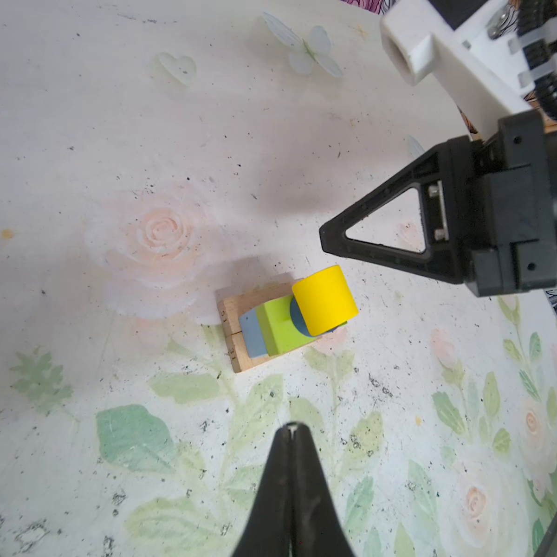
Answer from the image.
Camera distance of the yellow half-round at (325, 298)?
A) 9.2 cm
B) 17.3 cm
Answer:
B
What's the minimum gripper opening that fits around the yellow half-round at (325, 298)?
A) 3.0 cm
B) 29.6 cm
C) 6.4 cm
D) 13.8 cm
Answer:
A
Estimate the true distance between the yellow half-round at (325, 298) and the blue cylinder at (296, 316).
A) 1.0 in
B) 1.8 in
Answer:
A
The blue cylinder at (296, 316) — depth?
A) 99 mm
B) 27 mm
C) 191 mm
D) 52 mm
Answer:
C
